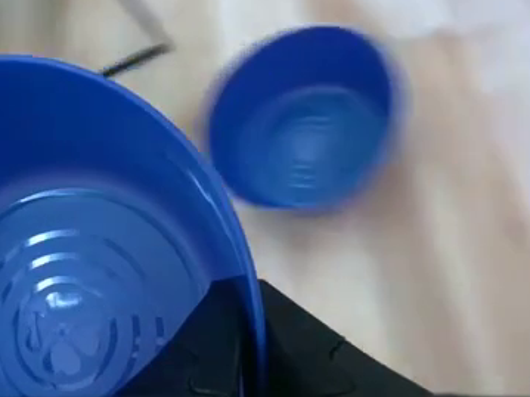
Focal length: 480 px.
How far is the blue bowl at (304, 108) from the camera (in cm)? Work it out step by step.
Actual size ≈ 11.2 cm
Edge pixels: (303, 28), (303, 207)
Apparent size = 207 - 28 = 179 px
Depth = focal length × actual size / apparent size = 480 × 11.2 / 179 = 30.0 cm
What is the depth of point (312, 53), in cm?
30.8
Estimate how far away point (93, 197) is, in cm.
13.3
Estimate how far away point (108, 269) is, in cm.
13.1
